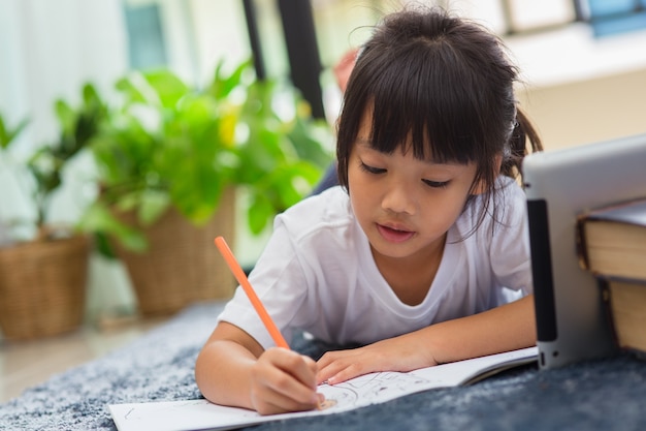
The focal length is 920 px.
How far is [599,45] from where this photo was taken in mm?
2488

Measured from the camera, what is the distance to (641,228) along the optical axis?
69cm

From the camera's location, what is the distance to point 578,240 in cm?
74

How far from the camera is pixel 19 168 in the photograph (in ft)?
8.51

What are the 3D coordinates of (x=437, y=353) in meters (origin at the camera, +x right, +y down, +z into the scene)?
(0.11, 0.13, 0.89)

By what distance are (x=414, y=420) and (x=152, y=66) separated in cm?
241

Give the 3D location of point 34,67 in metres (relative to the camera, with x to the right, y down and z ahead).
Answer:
(-0.84, -0.43, 2.68)

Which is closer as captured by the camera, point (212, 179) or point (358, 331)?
point (358, 331)

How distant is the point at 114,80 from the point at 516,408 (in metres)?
2.23

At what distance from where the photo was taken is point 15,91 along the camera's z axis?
2.74 metres

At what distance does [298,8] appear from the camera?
9.24ft

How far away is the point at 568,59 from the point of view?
2.55 meters

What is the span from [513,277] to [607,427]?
0.46 m

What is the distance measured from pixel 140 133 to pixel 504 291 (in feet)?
5.01

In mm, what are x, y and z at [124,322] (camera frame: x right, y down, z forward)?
(-531, 287, 2447)

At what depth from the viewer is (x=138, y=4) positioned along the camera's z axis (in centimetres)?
289

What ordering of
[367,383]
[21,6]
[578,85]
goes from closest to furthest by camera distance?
1. [367,383]
2. [578,85]
3. [21,6]

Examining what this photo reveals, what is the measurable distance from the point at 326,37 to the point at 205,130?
0.70 m

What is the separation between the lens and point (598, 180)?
74 centimetres

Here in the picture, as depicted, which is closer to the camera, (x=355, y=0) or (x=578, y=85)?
(x=578, y=85)

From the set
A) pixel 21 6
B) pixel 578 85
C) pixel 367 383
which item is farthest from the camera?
pixel 21 6

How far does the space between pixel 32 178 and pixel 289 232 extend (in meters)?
1.86

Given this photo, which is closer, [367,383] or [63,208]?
[367,383]
